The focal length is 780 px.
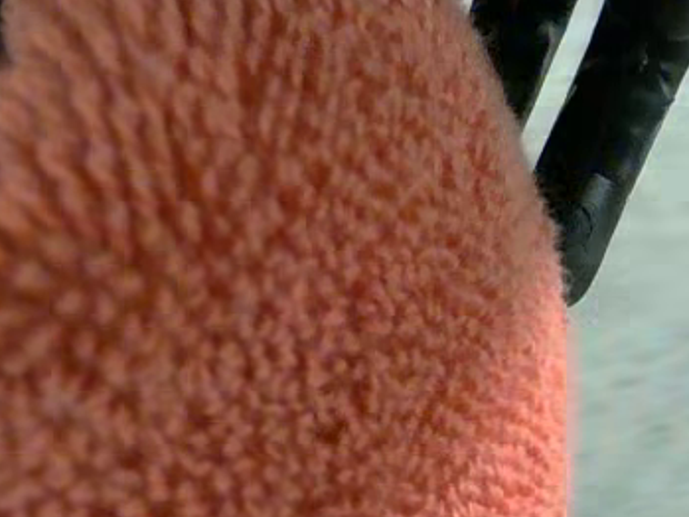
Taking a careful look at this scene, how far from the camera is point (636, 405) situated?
0.460 m

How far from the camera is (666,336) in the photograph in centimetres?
47.2

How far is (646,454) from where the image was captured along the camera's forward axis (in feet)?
1.476

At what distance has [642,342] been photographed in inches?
18.60

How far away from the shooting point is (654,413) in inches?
18.01

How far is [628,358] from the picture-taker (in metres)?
0.470
